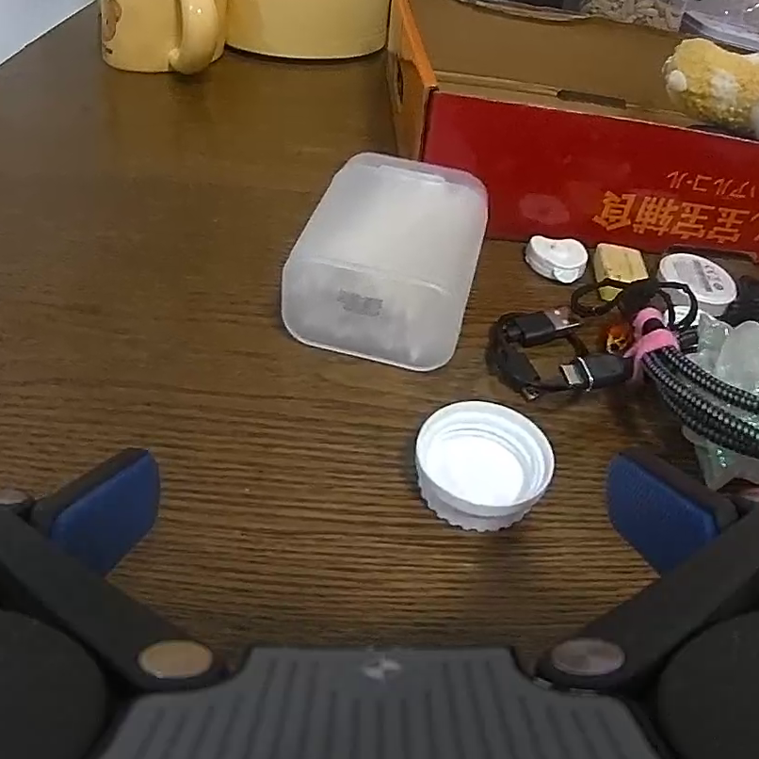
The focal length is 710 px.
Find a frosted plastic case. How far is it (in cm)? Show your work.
Position in the image: (380, 266)
Edges: (299, 238), (472, 278)
Size in pixels = √((472 − 299)² + (278 − 238)²) = 178 px
Actual size ≈ 6.2 cm
Depth = focal length × actual size / size in pixels = 710 × 6.2 / 178 = 24.7 cm
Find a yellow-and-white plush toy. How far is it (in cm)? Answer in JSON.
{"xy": [757, 95], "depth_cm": 40.6}
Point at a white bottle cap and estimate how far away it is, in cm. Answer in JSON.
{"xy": [485, 460], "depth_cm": 20.1}
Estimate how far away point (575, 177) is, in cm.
30.8
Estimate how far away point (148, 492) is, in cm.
12.7
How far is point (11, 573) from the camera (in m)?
0.071
